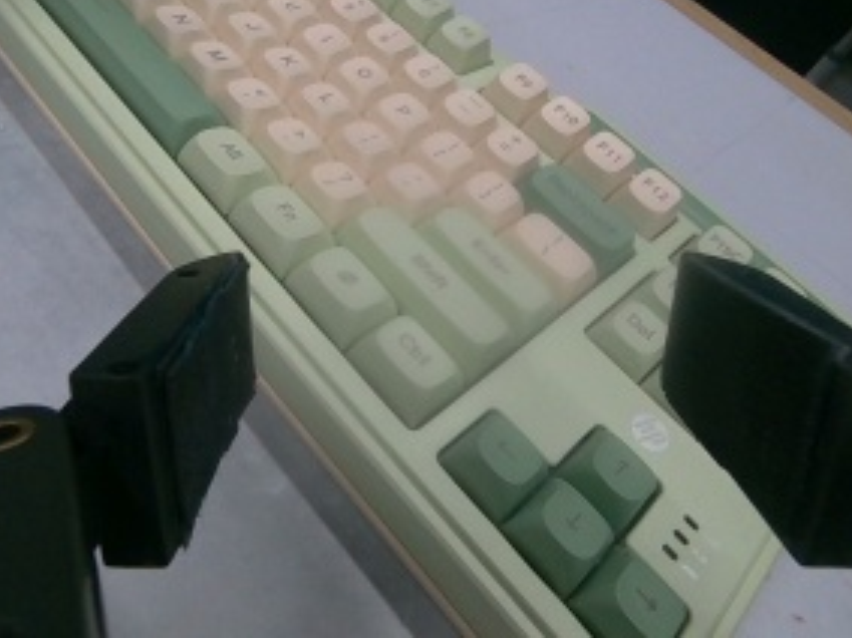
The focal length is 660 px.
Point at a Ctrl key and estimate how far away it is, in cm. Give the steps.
Pixel: (401, 359)
Edges: (377, 330), (440, 407)
Apparent size = √((440 - 377)² + (407 - 330)²) = 99 px
Physical size ≈ 2.2 cm
Distance = focal length · physical size / apparent size = 660 · 2.2 / 99 = 14.7 cm
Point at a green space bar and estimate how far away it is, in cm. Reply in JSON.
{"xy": [146, 76], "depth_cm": 17.6}
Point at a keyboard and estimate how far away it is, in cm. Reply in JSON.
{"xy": [305, 118], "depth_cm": 18.9}
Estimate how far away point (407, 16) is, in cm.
23.1
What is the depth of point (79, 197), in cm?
17.9
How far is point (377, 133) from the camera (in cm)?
18.8
